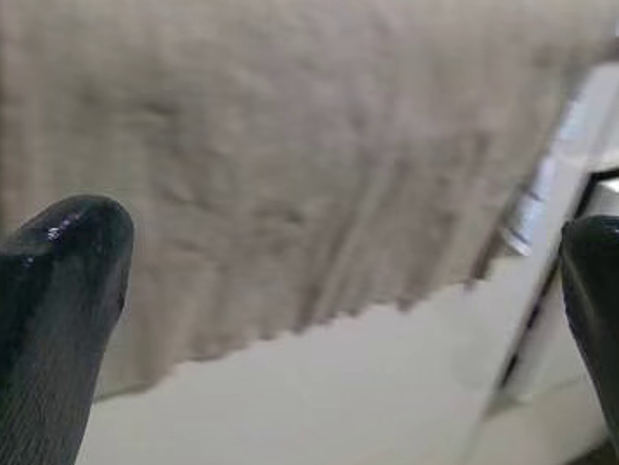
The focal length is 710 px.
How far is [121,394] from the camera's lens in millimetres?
447

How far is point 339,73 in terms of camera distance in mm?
349

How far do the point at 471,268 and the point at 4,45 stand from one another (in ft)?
1.379

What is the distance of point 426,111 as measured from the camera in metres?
0.398

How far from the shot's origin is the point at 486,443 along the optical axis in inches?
33.25

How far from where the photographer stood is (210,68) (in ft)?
1.019

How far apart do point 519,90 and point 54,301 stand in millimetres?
412

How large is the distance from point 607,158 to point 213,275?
397 mm

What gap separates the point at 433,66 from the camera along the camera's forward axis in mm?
380

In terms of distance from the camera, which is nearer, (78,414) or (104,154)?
(78,414)

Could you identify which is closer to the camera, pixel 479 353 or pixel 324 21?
pixel 324 21

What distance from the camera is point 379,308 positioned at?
55.1 centimetres

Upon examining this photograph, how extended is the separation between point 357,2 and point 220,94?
0.270ft

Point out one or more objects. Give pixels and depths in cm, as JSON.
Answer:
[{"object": "towel", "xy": [284, 121], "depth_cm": 35.1}]

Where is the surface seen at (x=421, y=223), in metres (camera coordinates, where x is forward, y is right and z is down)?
(0.487, 0.076, -0.006)

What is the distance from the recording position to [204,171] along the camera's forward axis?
1.129 ft

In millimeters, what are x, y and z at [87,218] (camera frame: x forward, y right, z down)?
(91, -29, -2)
